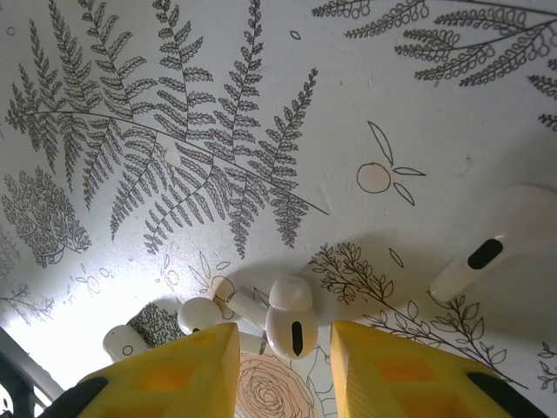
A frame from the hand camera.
Input: checking depth order, the spot at pixel column 211, row 300 or the spot at pixel column 544, row 248 nearer the camera? Reply in plain English.
Output: Of the two, the spot at pixel column 211, row 300 and the spot at pixel column 544, row 248, the one nearest the camera is the spot at pixel column 544, row 248.
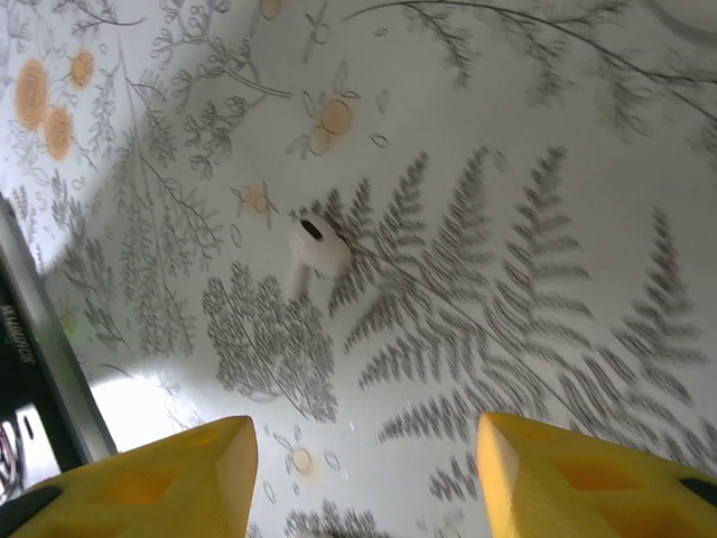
Input: checking depth order, the spot at pixel column 440, row 307 or the spot at pixel column 224, row 286 nearer the camera? Reply in plain English.
Output: Of the two, the spot at pixel column 440, row 307 and the spot at pixel column 224, row 286, the one nearest the camera is the spot at pixel column 440, row 307.
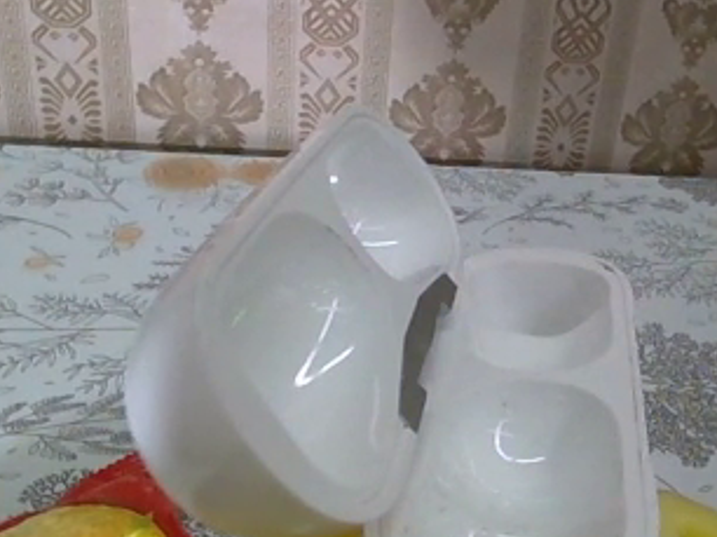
Input: checking depth order, the spot at pixel column 392, row 327 or the spot at pixel column 392, row 31 nearer the camera? Reply in plain English.
Output: Of the two, the spot at pixel column 392, row 327 and the spot at pixel column 392, row 31, the one nearest the camera is the spot at pixel column 392, row 327.
